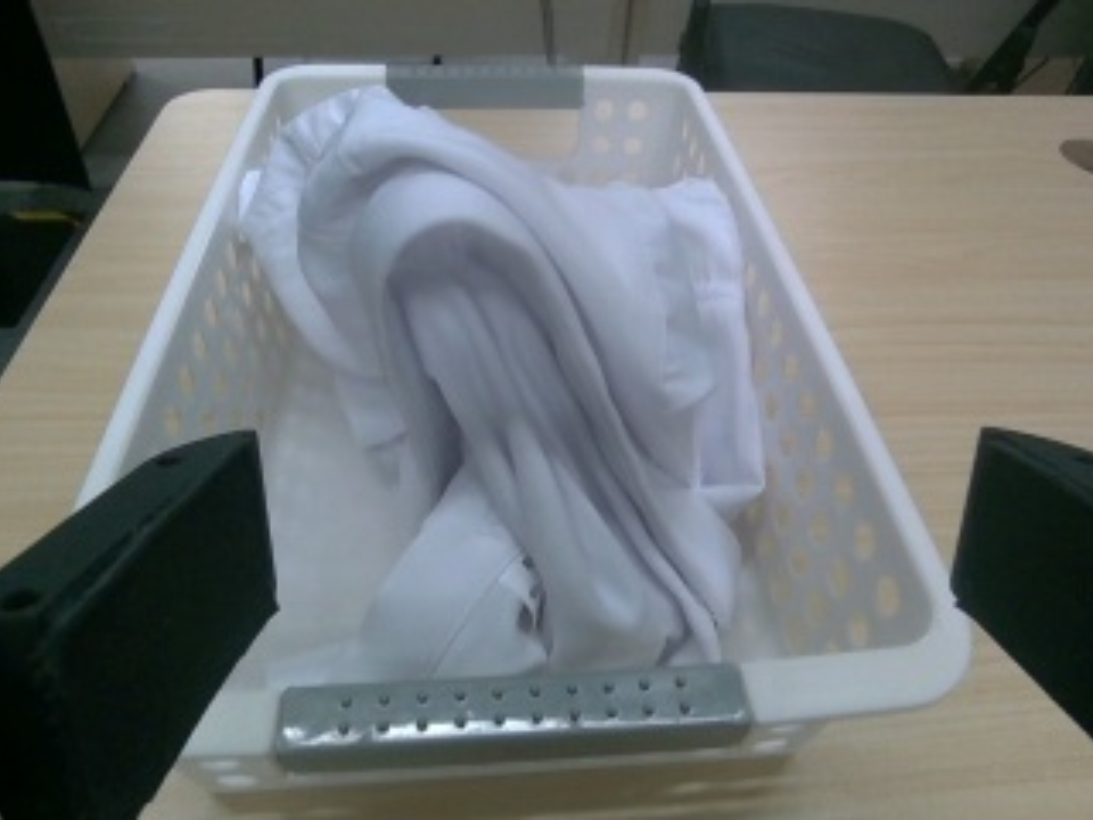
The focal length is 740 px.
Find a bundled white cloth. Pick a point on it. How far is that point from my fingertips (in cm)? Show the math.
Where the fingertips would meet: pixel (603, 459), depth ≈ 11.4 cm
Bundled white cloth: pixel (517, 305), depth ≈ 16.1 cm
Ahead = object depth − fingertip depth = 16.1 − 11.4 = 4.7 cm
Right of the fingertips ≈ -1.5 cm
Down from the fingertips ≈ -3.0 cm
Straight-line distance = √(ahead² + right² + down²) = √(4.7² + (-1.5)² + (-3.0)²) = 5.8 cm
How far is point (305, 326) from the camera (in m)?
0.222
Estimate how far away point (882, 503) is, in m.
0.160
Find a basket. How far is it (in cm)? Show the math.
Location: (845, 510)
Edge pixels: (103, 441), (856, 389)
Size in pixels = √((856 − 103)² + (441 − 389)²) = 755 px
Physical size ≈ 17.5 cm
Depth = focal length × physical size ÷ size in pixels = 740 × 17.5 ÷ 755 = 17.2 cm
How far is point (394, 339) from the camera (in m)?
0.165
